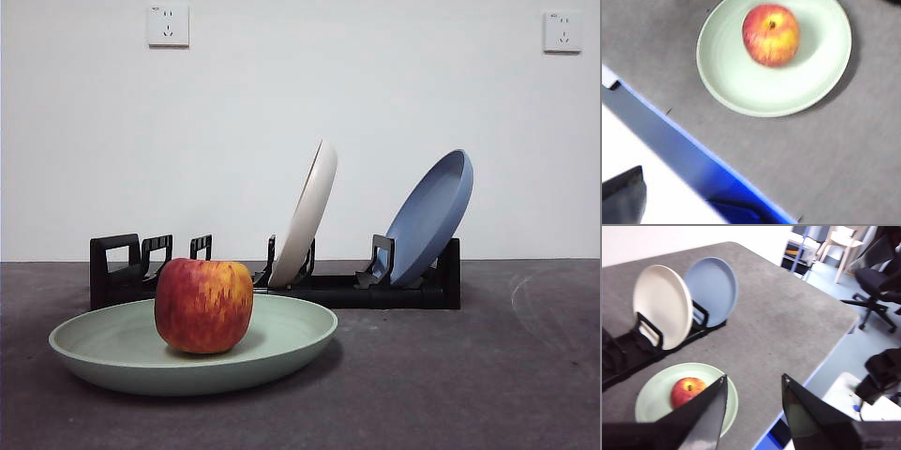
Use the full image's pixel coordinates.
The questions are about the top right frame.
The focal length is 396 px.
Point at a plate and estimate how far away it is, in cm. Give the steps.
Location: (807, 57)
Edge pixels: (696, 47), (850, 47)
Size in pixels = 850 − 696 = 154 px
Real size ≈ 19.8 cm
Depth = focal length × real size / size in pixels = 396 × 19.8 / 154 = 50.9 cm
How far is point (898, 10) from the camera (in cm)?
52.4
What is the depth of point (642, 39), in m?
0.564
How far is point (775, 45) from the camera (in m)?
0.459
